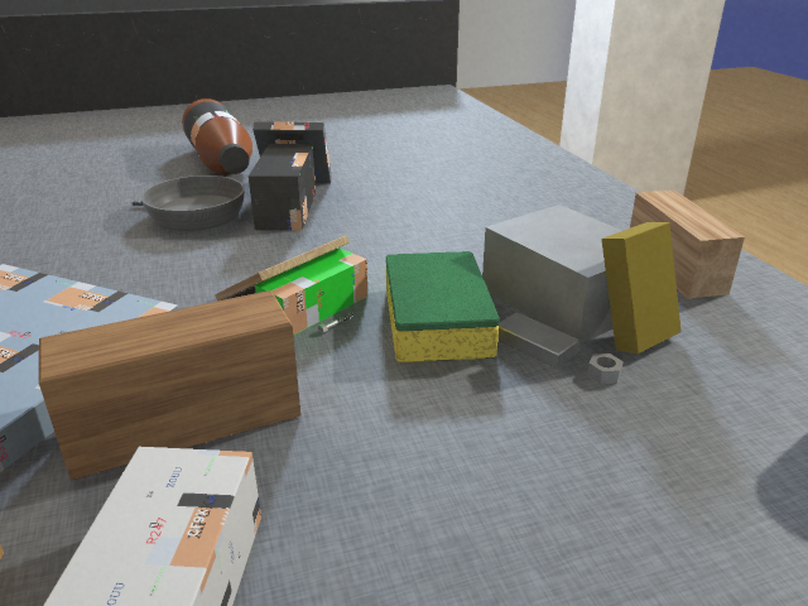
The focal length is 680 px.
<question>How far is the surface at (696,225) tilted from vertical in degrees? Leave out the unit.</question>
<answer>90</answer>
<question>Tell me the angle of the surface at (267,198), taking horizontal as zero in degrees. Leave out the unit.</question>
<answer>90</answer>
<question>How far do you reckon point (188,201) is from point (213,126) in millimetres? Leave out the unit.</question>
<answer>105</answer>
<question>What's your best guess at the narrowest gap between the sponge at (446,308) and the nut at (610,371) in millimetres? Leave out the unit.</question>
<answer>60</answer>
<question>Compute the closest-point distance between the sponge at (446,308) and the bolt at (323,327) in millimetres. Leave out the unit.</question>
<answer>26</answer>
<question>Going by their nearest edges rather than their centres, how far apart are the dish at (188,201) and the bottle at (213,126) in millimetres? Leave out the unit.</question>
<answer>24</answer>
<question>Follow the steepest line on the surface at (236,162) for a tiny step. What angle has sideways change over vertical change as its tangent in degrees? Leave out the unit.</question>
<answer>0</answer>
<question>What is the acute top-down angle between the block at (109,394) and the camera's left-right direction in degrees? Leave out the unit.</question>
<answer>25</answer>
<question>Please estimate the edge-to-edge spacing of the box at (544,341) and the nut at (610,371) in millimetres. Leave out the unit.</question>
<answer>15</answer>
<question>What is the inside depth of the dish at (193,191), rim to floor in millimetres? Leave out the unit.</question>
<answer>19</answer>
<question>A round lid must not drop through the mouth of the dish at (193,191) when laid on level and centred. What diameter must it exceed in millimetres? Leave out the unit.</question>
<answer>93</answer>
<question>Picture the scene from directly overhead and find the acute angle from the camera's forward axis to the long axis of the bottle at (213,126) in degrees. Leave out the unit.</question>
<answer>24</answer>
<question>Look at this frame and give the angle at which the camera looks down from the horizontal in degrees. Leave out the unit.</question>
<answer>30</answer>
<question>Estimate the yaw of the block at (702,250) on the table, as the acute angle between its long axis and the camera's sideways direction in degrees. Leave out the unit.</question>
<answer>79</answer>
